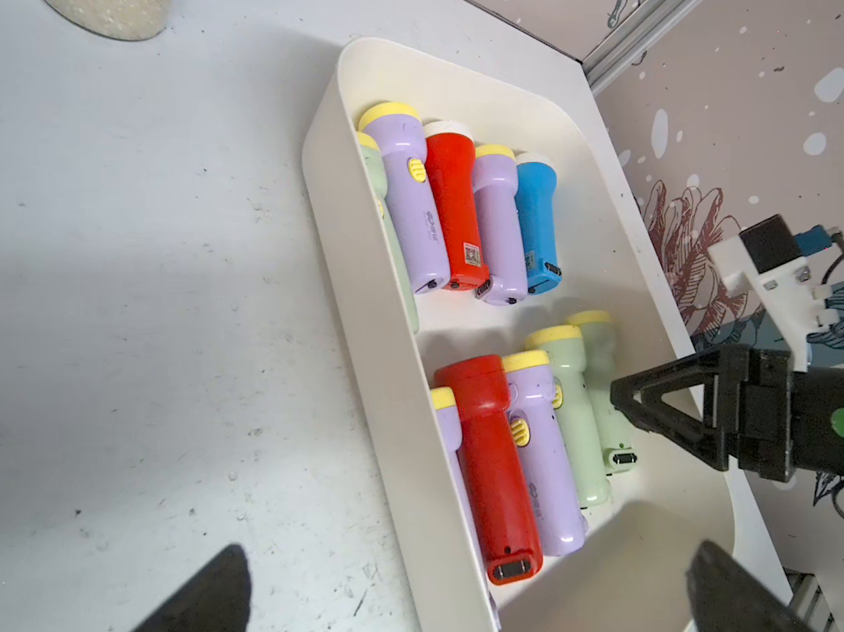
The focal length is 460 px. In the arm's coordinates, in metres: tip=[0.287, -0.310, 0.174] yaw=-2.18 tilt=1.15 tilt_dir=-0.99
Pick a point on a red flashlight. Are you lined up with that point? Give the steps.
Red flashlight: at (477, 377)
Going straight down, the gripper lands at: (238, 579)
Gap right in the image: about 0.101 m
Gap up in the image: about 0.101 m
Image right, in the arm's axes = (cos(yaw), sin(yaw)) = (cos(-2.18), sin(-2.18)) = (-0.572, -0.820)
Image up, in the arm's axes = (-sin(yaw), cos(yaw)) = (0.820, -0.572)
Move = gap right * image right + gap up * image up = 0.101 * (-0.572, -0.820) + 0.101 * (0.820, -0.572) = (0.025, -0.141) m
Goal = tip + move = (0.287, -0.310) + (0.025, -0.141) = (0.312, -0.451) m
Length of the move = sqrt(0.025^2 + (-0.141)^2) = 0.143 m
Lined up (within 0.02 m)? 0.143 >= 0.02, so no
